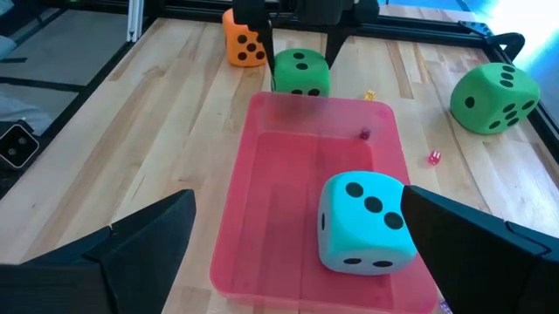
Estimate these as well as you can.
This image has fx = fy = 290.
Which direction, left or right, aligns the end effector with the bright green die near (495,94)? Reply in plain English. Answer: Compared with the jaws, the bright green die near (495,94) is off to the right.
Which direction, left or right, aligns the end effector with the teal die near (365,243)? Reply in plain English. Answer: Compared with the jaws, the teal die near (365,243) is off to the right.
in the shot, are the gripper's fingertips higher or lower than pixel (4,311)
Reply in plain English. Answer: The gripper's fingertips are higher in the shot.
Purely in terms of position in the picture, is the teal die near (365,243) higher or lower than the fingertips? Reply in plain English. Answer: In the picture, the teal die near (365,243) appears lower than the fingertips.
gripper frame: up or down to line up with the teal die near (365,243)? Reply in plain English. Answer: In the tool frame, pointing straight at the teal die near (365,243) requires the gripper to move down.
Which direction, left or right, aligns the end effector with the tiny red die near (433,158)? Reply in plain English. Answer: Compared with the jaws, the tiny red die near (433,158) is off to the right.
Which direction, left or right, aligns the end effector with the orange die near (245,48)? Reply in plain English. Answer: Compared with the jaws, the orange die near (245,48) is off to the left.
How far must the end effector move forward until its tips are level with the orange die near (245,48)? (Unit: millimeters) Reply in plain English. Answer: Ignoring sideways offset, the orange die near (245,48) is ahead of the fingertips along the gripper's pointing direction by 437mm.
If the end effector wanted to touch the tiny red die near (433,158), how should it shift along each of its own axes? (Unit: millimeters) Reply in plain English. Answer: Using the gripper's own axes, the move from the fingertips to the tiny red die near (433,158) is 206mm right, 86mm down and 272mm forward.
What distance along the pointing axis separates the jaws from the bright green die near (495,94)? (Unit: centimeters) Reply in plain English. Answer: Looking down the gripper's axis, the fingertips are behind the bright green die near (495,94) by 30.0cm.
